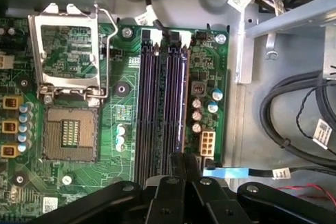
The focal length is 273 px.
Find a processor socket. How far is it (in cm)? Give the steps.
Location: (67, 136)
Endpoints: (44, 132), (97, 135)
Span in pixels = √((97 − 44)² + (135 − 132)²) = 53 px
True span ≈ 4.1 cm
Depth = focal length × true span / span in pixels = 273 × 4.1 / 53 = 21.1 cm
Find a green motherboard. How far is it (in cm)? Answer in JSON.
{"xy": [121, 115], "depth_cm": 21.2}
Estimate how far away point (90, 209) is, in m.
0.092
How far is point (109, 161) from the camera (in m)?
0.213
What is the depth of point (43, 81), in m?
0.203
